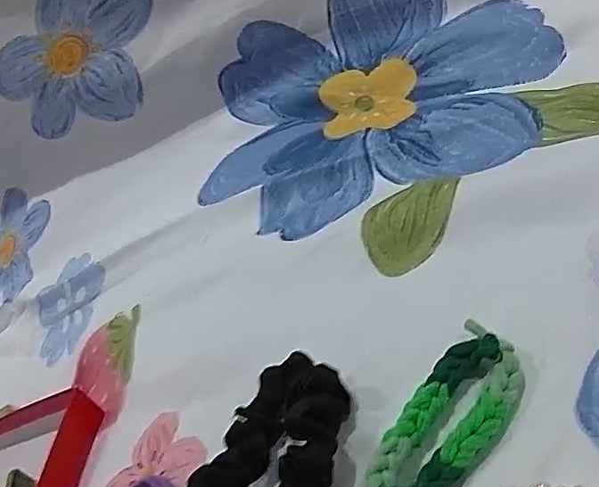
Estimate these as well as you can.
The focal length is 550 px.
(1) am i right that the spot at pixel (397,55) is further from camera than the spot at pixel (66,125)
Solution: no
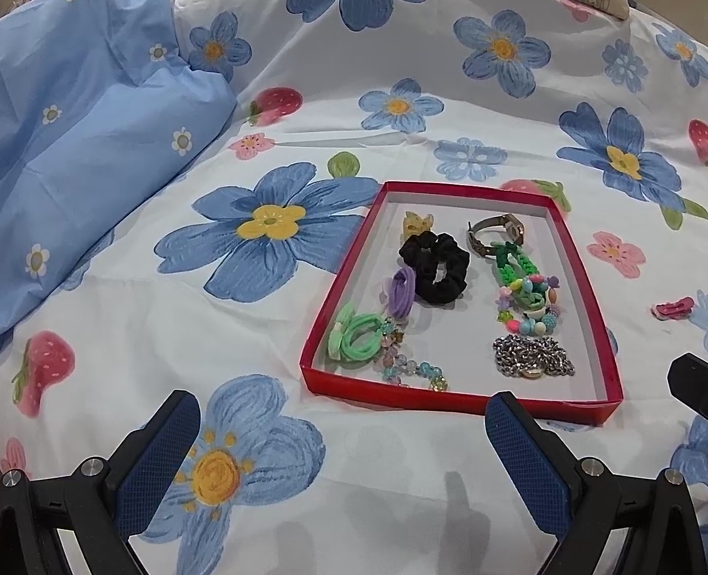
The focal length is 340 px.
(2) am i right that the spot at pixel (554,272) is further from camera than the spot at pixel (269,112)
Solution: no
